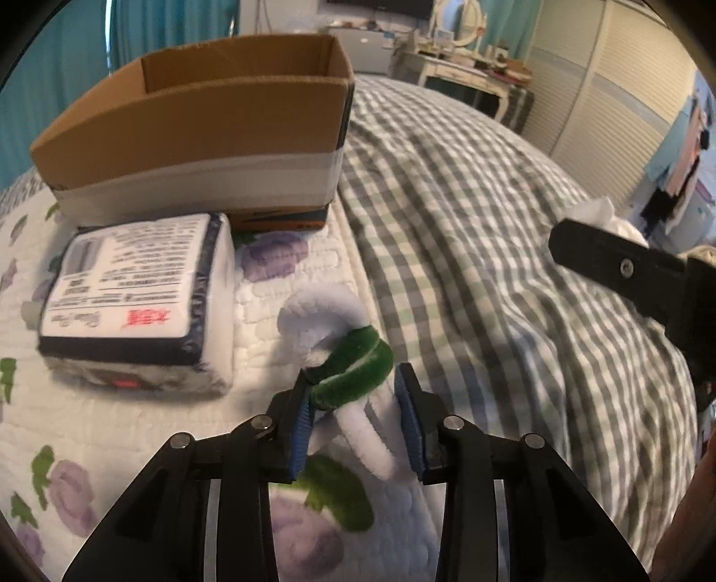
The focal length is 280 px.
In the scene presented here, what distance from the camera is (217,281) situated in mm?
118

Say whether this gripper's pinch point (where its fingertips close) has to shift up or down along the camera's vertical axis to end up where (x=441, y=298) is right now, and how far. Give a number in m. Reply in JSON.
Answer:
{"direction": "up", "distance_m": 0.036}

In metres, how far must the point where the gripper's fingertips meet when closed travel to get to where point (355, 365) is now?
0.043

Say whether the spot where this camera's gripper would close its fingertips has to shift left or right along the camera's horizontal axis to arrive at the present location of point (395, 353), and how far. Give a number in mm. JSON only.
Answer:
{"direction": "right", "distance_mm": 24}

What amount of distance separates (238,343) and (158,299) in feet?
0.192

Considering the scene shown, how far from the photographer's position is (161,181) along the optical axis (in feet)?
0.405

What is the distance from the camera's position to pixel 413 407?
0.084 metres

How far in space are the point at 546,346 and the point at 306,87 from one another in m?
0.205

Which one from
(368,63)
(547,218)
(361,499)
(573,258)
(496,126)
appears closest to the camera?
(573,258)

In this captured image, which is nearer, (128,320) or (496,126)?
(128,320)

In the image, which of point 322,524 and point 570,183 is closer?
point 322,524

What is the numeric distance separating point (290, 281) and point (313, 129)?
94mm

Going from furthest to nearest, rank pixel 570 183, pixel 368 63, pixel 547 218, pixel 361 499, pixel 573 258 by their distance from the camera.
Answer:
pixel 368 63
pixel 570 183
pixel 547 218
pixel 361 499
pixel 573 258

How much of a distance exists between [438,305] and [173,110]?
0.195 meters

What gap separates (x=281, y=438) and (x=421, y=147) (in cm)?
27.8

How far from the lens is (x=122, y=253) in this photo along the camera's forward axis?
101 mm

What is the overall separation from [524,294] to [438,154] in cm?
15.9

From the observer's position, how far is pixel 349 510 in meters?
0.097

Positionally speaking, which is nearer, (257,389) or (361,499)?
(361,499)

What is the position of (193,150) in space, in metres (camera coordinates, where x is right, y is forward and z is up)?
(-0.088, 0.115, 0.081)

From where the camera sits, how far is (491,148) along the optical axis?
26.1cm

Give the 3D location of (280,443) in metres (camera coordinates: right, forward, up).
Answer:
(-0.021, 0.069, -0.041)

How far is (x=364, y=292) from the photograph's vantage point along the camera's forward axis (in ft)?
0.578

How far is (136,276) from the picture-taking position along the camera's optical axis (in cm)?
9.7

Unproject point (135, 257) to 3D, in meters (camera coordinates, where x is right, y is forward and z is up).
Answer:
(-0.106, 0.101, 0.021)

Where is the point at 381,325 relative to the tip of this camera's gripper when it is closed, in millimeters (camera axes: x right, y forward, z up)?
(16, 37, 19)

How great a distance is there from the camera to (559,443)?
11.2cm
